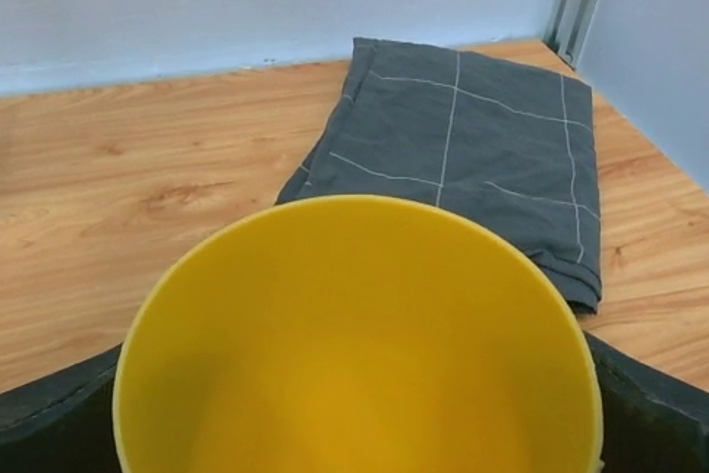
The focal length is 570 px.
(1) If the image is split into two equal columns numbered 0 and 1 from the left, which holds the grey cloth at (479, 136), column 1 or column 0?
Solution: column 1
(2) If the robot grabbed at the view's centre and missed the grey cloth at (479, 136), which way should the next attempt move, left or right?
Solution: right
